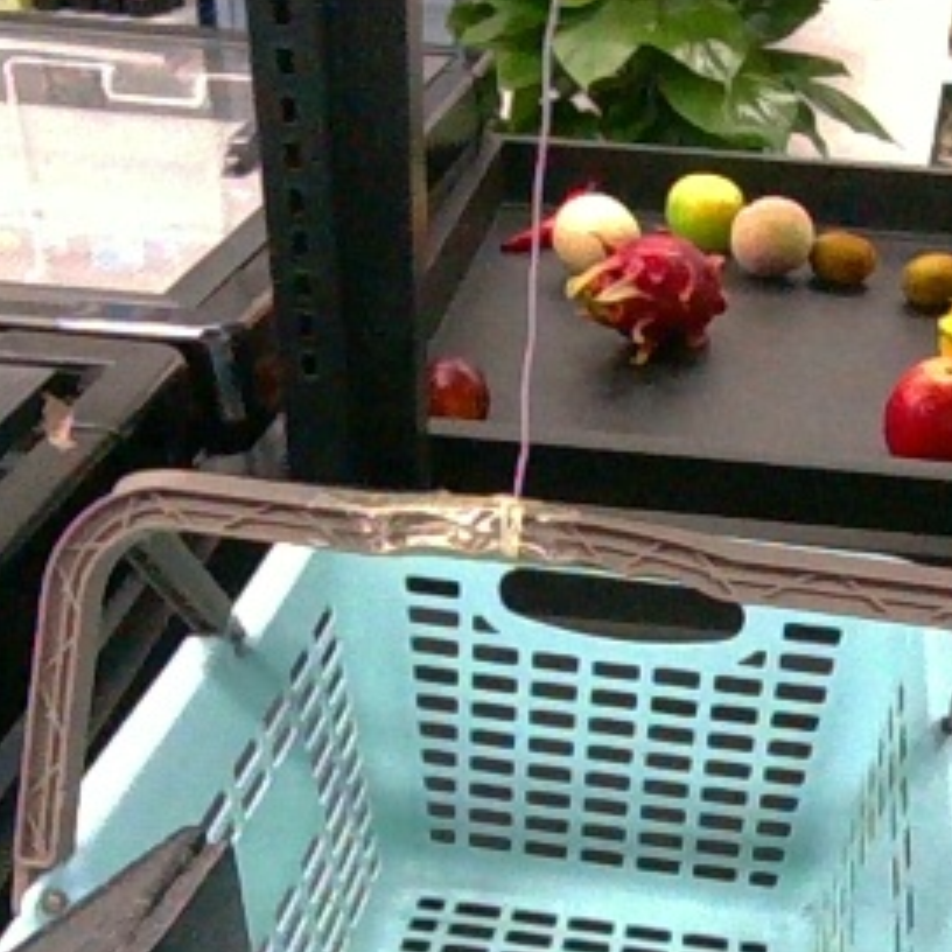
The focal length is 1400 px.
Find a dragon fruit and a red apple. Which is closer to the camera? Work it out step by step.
Dragon fruit: at (656, 292), depth ≈ 121.8 cm
Red apple: at (943, 407), depth ≈ 107.7 cm
Compare the depths: 107.7 < 121.8
Answer: red apple
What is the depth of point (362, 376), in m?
0.880
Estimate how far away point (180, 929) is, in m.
0.087
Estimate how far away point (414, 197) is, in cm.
84.0
